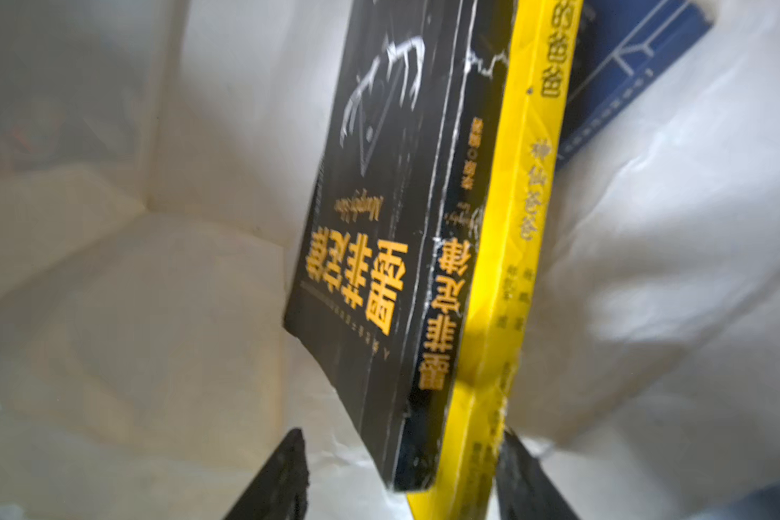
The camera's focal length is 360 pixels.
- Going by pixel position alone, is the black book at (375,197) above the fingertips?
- Yes.
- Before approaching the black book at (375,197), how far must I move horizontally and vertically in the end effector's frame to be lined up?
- It's 6 millimetres left and 45 millimetres up in the gripper's frame.
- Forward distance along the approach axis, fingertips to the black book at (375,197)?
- The black book at (375,197): 58 millimetres.
